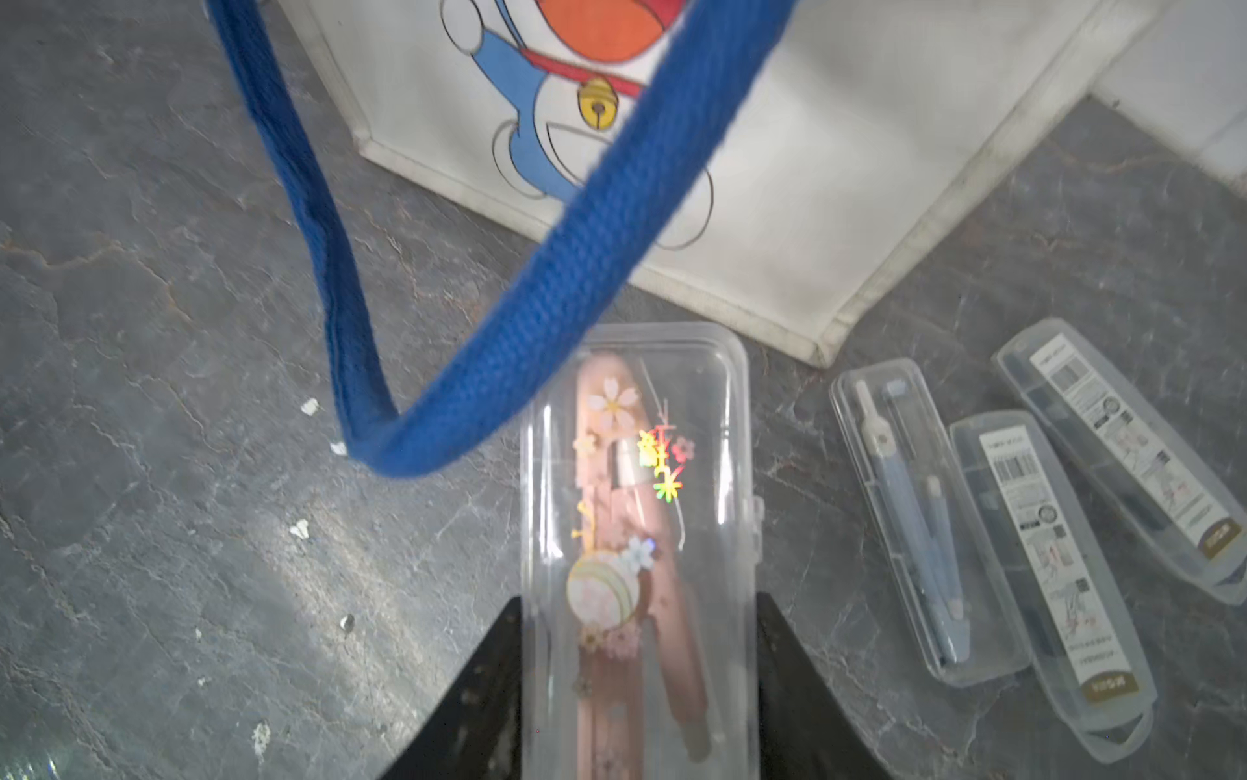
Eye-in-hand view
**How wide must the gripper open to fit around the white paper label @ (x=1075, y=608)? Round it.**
About 1in

